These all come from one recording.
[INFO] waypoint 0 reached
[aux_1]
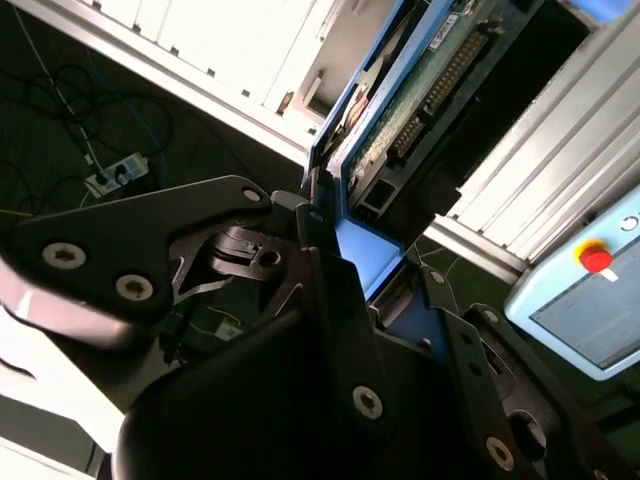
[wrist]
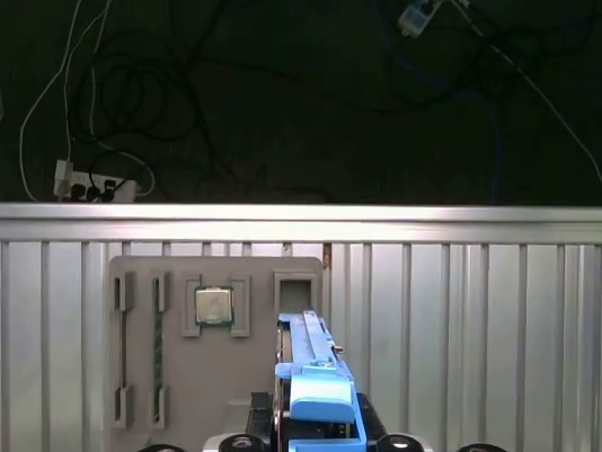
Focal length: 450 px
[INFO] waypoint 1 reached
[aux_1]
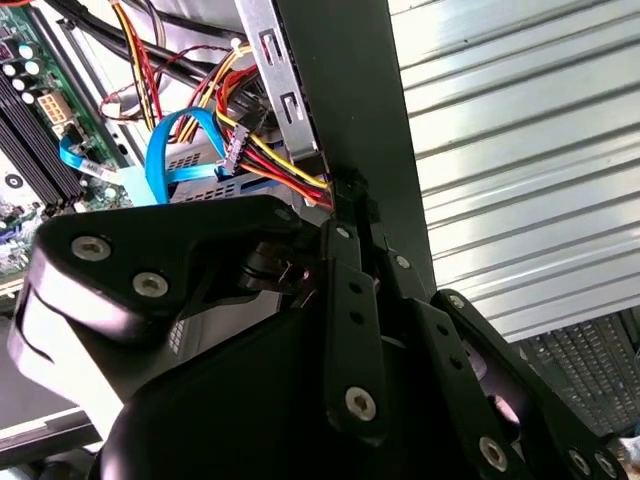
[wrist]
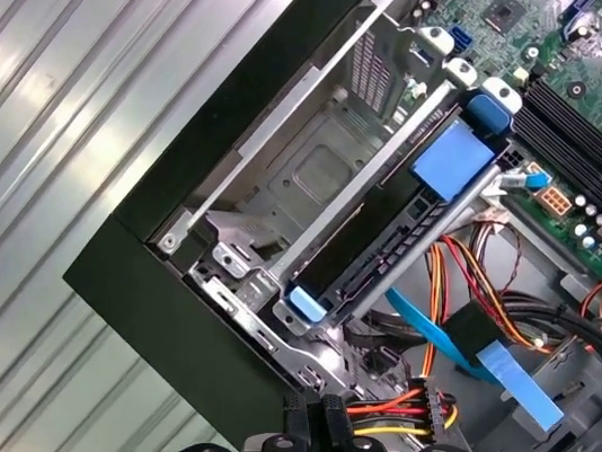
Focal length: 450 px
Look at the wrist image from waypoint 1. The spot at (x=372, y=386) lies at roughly 25.7 cm from the camera.
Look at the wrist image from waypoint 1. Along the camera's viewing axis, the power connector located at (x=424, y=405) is 16.3 cm out.
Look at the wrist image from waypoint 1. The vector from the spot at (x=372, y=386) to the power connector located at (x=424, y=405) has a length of 9.8 cm.
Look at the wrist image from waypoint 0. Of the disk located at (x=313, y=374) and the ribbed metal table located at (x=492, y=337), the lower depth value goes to the disk.
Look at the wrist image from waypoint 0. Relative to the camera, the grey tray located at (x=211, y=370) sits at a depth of 42.5 cm.
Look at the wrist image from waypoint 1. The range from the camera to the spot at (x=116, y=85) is 35.8 cm.
